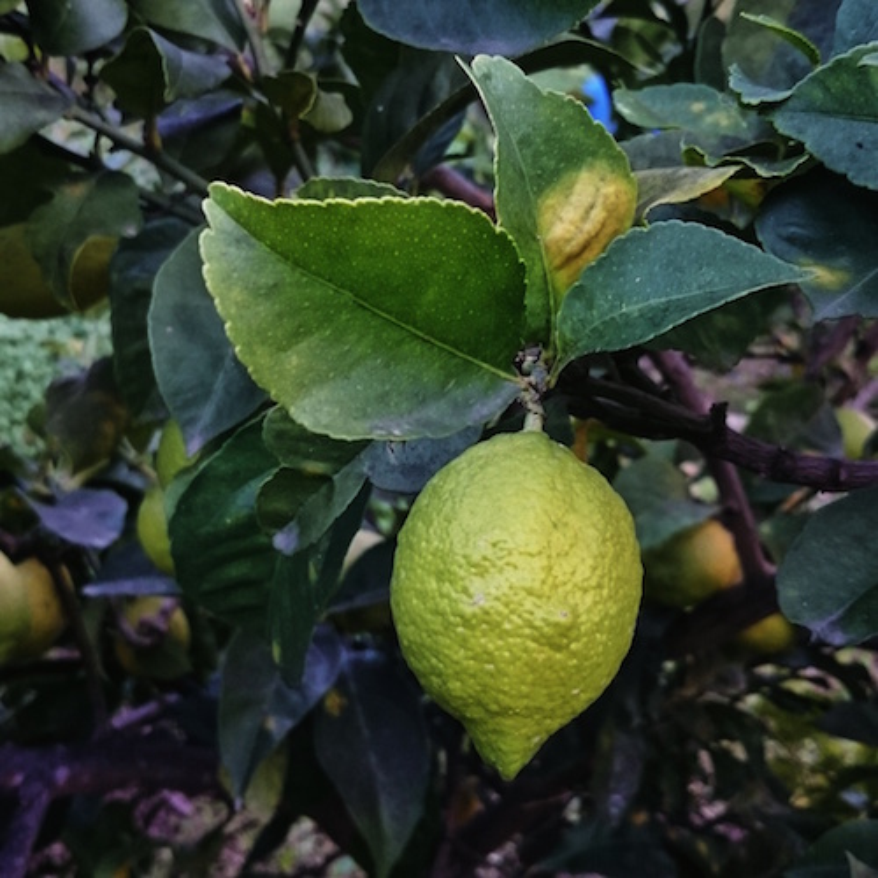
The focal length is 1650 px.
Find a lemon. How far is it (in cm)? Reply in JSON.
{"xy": [517, 590], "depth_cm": 42.3}
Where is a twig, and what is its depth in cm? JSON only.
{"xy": [141, 150], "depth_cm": 67.0}
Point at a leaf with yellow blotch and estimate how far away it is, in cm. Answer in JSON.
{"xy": [554, 183], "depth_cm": 44.7}
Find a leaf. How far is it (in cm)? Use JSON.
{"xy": [367, 308], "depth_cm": 42.5}
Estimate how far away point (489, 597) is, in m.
0.424
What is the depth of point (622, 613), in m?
0.443
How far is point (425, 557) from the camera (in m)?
0.437
